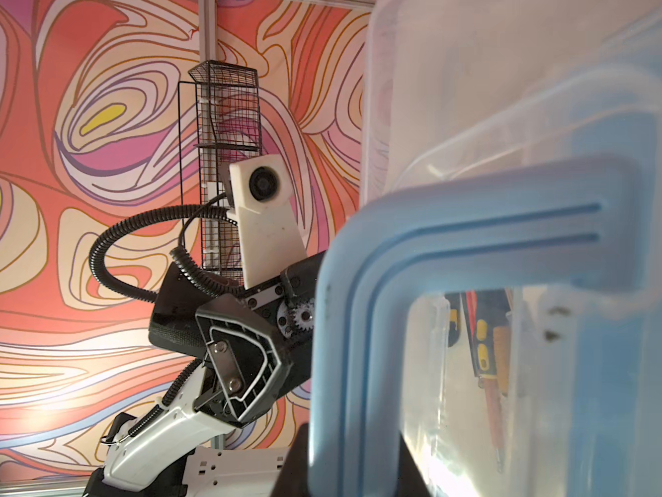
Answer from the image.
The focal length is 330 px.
viewer distance to the spot at (x=351, y=8) ... 28 inches.
range to the spot at (x=4, y=31) ... 26 inches.
distance camera to the spot at (x=94, y=313) ... 29 inches.
depth at the spot at (x=68, y=306) ... 29 inches.
line length the spot at (x=351, y=8) to the spot at (x=4, y=31) ... 26 inches.
measured depth of the spot at (x=107, y=307) ... 30 inches.
